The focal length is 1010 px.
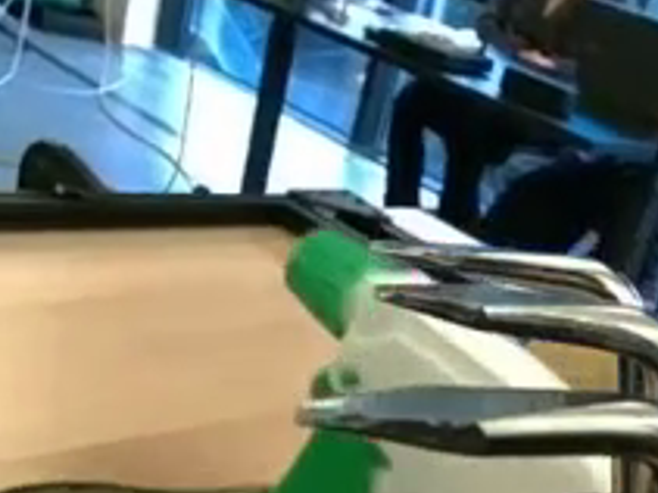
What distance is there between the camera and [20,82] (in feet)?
14.445

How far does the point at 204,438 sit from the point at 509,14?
10.029ft

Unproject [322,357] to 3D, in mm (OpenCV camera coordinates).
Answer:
(-2, 65, 597)

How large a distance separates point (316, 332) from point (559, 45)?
266.2 centimetres

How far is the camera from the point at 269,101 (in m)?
3.329

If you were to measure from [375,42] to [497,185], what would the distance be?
0.559 meters

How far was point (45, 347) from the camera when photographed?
1.760ft

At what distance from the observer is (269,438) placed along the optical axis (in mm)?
494

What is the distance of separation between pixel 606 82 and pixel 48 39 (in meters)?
3.477

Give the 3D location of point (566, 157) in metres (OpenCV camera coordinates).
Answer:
(0.589, -0.222, 2.483)

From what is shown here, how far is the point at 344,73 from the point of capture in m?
4.451

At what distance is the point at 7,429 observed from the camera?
46.0cm

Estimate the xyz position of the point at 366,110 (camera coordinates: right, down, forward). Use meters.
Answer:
(0.177, -0.562, 4.382)

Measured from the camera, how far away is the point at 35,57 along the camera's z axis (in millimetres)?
4860

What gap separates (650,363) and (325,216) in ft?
2.331

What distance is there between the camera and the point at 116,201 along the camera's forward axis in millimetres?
719

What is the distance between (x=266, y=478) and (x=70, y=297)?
0.195m

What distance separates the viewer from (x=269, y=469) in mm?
469

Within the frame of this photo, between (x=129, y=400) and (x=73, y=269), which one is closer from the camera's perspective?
(x=129, y=400)
